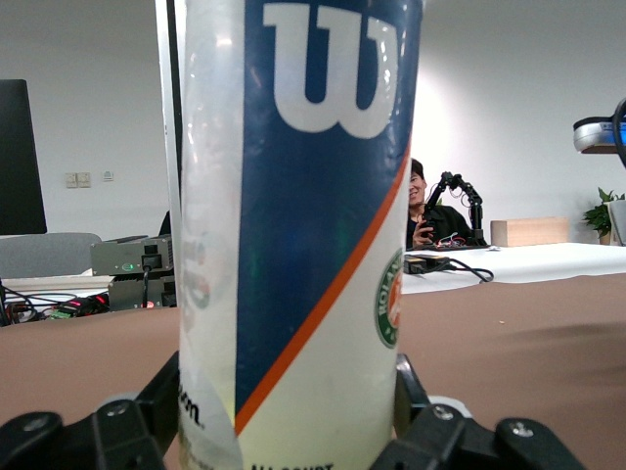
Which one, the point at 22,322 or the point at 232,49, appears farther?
the point at 22,322

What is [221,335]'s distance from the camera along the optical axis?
100 millimetres

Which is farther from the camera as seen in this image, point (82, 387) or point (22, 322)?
point (22, 322)

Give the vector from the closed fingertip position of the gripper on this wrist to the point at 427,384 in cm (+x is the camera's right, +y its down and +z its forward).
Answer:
(9.9, 5.2, 13.4)

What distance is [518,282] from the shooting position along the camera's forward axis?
70.0 cm

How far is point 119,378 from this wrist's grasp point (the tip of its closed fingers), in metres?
0.25

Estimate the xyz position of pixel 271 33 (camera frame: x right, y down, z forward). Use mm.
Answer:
(-10, -48, 88)

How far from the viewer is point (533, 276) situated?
0.75 m

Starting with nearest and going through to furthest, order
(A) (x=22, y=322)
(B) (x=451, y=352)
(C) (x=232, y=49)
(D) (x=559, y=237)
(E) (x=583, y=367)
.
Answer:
(C) (x=232, y=49), (E) (x=583, y=367), (B) (x=451, y=352), (A) (x=22, y=322), (D) (x=559, y=237)

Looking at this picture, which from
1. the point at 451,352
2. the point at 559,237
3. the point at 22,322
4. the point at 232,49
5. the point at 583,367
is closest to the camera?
the point at 232,49

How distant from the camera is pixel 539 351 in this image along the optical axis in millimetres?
352

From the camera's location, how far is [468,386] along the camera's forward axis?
0.955 ft

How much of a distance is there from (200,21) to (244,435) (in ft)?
0.35

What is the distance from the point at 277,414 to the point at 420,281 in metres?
0.70

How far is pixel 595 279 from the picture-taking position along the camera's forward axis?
2.153 ft

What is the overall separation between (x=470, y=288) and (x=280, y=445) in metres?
0.60

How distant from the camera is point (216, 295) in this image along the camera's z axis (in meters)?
0.10

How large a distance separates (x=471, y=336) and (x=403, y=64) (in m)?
0.37

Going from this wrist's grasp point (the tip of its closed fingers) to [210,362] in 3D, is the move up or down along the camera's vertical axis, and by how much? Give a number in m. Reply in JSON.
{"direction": "up", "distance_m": 0.029}

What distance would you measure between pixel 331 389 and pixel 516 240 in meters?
1.38

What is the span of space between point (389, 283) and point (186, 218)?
0.193 ft

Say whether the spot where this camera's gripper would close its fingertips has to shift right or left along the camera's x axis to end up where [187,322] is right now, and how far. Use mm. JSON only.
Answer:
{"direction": "left", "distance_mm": 26}

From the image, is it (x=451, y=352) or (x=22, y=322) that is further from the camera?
(x=22, y=322)

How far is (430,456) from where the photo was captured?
85 mm

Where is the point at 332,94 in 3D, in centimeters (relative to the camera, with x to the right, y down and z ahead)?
(0.4, -3.5, 9.1)

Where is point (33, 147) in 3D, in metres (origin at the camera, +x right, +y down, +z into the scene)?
(-0.592, -0.193, 0.788)

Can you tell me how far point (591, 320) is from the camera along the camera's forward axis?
0.43 m
